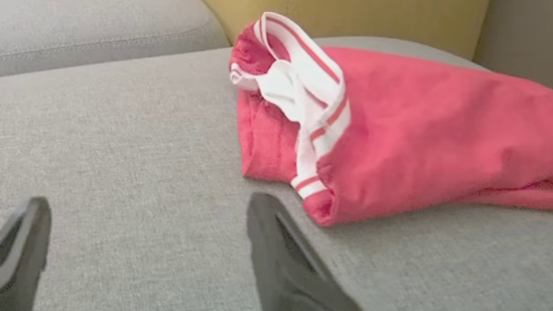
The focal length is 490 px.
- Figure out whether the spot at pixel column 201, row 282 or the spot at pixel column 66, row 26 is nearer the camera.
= spot at pixel column 201, row 282
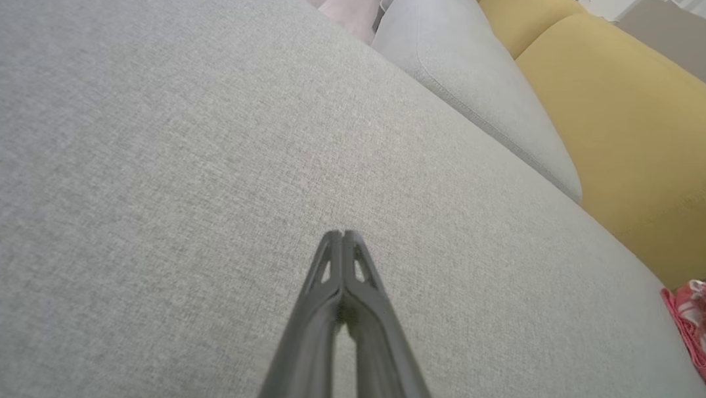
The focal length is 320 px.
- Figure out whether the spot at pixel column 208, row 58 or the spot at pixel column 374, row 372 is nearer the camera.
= spot at pixel column 374, row 372
